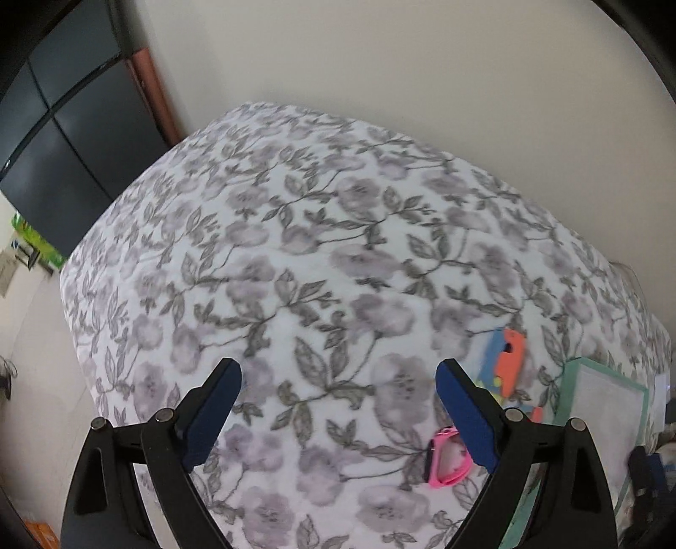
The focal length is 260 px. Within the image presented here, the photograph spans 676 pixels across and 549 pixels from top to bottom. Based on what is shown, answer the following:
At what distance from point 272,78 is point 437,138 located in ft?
1.520

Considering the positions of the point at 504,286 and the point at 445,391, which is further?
the point at 504,286

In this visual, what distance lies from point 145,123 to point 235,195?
1201 millimetres

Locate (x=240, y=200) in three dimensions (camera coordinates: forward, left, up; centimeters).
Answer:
(36.7, 15.0, 14.0)

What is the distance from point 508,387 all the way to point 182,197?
559 millimetres

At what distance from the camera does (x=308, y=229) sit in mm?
329

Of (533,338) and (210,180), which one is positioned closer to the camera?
(533,338)

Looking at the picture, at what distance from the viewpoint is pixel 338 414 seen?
0.753ft

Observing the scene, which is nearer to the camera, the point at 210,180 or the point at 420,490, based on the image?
the point at 420,490

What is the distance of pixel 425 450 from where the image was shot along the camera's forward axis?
206 mm

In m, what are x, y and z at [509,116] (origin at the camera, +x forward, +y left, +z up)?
(0.279, -0.279, 0.281)

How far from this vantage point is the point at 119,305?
0.990 ft

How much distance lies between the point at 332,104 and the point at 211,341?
21.29 inches

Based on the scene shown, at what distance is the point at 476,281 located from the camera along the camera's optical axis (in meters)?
0.278

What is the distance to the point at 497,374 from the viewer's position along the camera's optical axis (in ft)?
0.703

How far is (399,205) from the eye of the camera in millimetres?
338

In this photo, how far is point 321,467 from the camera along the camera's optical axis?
0.677ft
